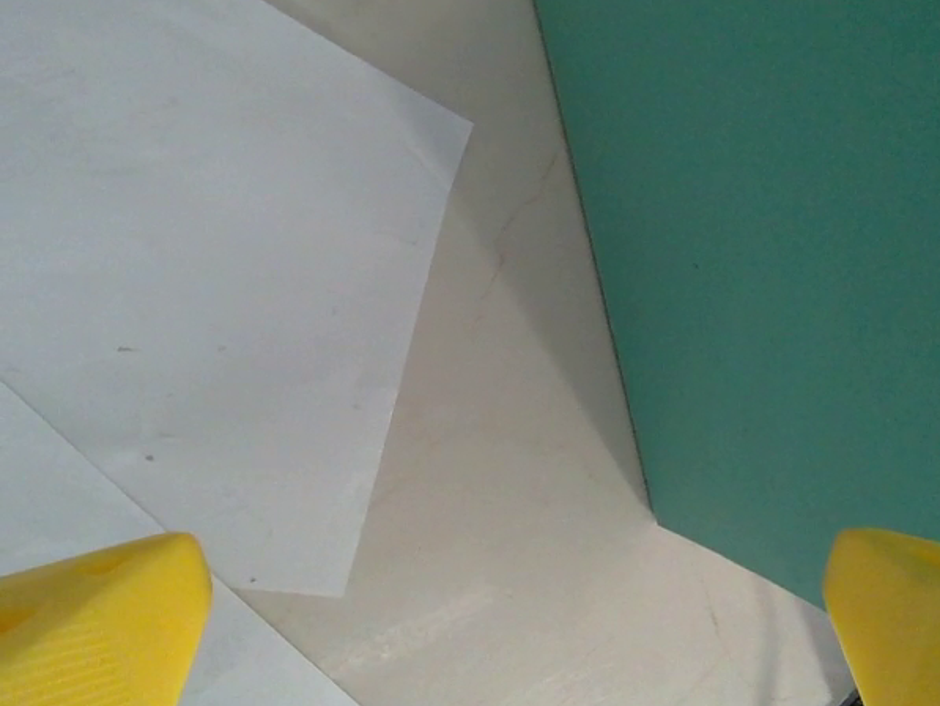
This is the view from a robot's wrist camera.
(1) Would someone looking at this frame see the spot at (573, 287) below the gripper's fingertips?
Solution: No
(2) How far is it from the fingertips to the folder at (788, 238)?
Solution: Roughly 15.5cm
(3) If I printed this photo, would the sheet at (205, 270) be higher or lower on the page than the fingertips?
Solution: Higher
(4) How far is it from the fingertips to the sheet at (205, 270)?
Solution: Roughly 17.4cm
